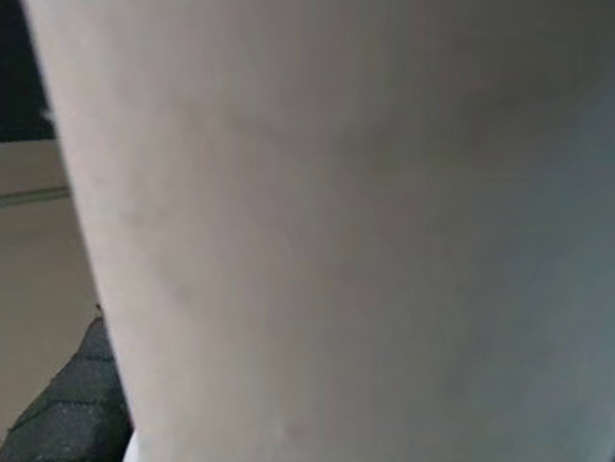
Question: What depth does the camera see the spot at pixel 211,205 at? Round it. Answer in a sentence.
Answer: It's roughly 2 in from the lens.

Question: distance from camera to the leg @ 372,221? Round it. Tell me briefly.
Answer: Estimated at 2 in.

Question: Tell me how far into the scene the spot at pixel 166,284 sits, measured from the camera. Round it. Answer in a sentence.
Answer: The camera is 2 in from the spot at pixel 166,284.

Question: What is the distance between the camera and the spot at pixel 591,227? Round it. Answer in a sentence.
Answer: It's roughly 2 in from the lens.

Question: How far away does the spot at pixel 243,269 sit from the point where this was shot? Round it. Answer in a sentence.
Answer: I'd say 2 in.

